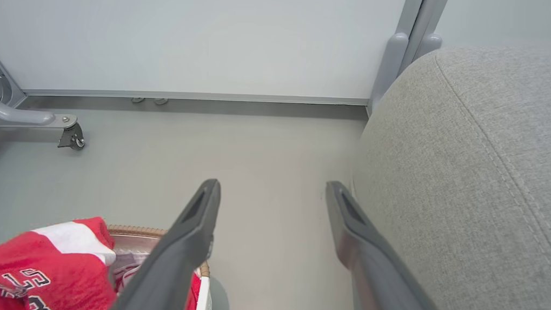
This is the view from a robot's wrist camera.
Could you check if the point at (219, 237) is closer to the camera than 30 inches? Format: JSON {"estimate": true}
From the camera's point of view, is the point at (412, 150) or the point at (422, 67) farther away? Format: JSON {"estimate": "point at (422, 67)"}
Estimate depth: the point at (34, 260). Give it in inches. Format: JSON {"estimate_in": 8.6}
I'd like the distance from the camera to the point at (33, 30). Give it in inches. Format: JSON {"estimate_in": 22.2}
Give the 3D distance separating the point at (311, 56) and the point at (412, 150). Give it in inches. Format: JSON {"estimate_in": 15.4}
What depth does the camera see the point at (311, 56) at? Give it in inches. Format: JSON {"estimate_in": 23.4}
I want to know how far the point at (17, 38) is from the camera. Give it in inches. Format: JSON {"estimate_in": 22.7}
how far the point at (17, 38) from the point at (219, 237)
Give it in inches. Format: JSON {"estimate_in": 26.1}
